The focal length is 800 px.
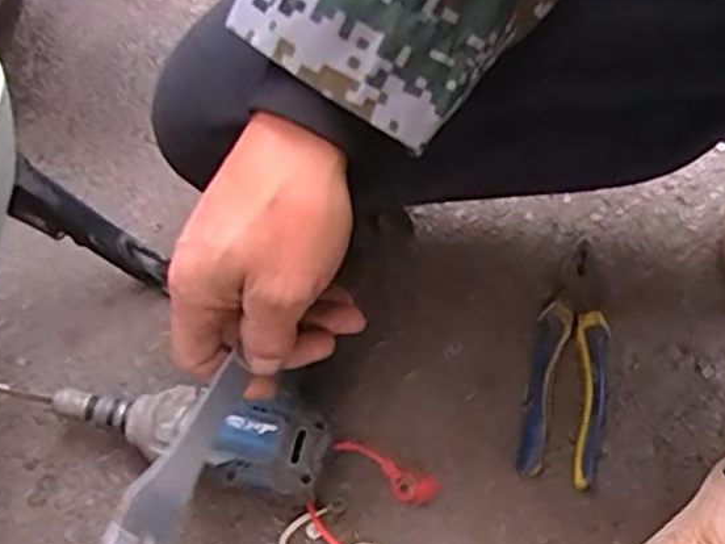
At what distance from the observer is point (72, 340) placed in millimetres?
579

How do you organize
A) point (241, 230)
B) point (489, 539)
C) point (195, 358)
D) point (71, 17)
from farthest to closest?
point (71, 17), point (489, 539), point (195, 358), point (241, 230)

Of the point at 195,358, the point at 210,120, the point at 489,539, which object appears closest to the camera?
the point at 195,358

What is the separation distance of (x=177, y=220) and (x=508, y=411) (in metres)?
0.293

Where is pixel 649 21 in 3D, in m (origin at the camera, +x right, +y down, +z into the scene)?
(0.127, -0.110, 0.352)

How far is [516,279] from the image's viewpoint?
1.995ft

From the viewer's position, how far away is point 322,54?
32.9 cm

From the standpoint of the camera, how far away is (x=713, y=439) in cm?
54.3

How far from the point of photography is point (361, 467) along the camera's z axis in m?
0.531

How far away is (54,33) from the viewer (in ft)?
2.411

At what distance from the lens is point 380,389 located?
1.831 ft

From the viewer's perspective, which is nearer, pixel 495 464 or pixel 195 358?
pixel 195 358

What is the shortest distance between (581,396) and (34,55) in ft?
1.800

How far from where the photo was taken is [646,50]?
0.359m

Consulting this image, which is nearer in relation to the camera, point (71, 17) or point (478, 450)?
point (478, 450)

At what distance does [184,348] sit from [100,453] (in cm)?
20.6

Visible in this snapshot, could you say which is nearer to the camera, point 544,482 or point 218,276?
point 218,276

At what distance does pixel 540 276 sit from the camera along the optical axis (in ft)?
2.002

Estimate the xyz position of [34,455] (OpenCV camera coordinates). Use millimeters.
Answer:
(-220, 124, 538)

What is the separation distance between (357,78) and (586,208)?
35.9 cm

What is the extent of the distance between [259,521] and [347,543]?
2.32 inches

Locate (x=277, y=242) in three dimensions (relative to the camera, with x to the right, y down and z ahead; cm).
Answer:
(-3.6, -1.2, 34.1)

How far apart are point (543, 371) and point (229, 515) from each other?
234 millimetres
